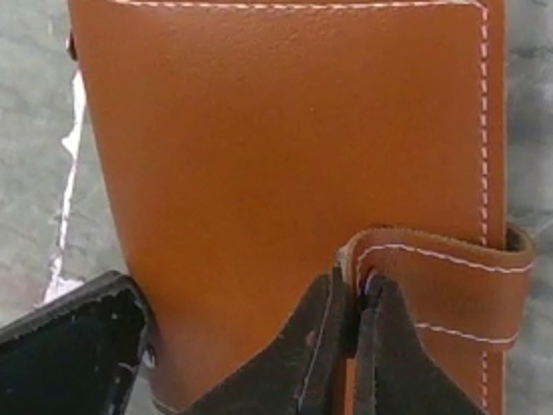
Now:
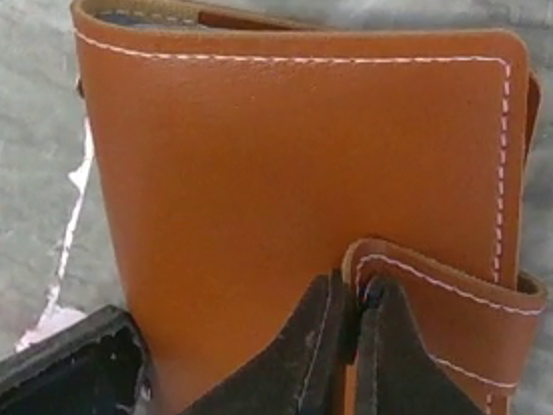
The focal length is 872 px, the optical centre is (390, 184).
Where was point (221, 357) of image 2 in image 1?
[209, 313]
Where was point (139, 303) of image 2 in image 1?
[138, 266]
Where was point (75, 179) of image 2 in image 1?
[67, 145]
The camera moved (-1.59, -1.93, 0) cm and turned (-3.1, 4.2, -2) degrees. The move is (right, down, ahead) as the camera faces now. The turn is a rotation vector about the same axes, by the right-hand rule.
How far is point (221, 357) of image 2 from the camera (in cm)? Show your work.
Match in image 1: (209, 313)
Lens distortion: small
With the camera's turn undone = (209, 313) rotated by (3.1, -4.2, 2) degrees = (139, 259)
Parallax in y = 259 - 357 = -98 px
Pixels from centre = 259 - 184 = 75 px
Depth = (focal length * move down - pixels from centre * move ahead) / parallax = (872 * (-1.93) - 75 * 0) / (-98) = (-1682.96 - 0) / (-98) = -1682.96 / (-98) = 17.2 cm
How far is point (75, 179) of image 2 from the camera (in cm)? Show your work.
Match in image 1: (67, 145)
Lens distortion: small
With the camera's turn undone = (67, 145) rotated by (3.1, -4.2, 2) degrees = (-7, 83)
Parallax in y = 83 - 179 = -96 px
Pixels from centre = 83 - 184 = -101 px
Depth = (focal length * move down - pixels from centre * move ahead) / parallax = (872 * (-1.93) - (-101) * 0) / (-96) = (-1682.96 - 0) / (-96) = -1682.96 / (-96) = 17.5 cm
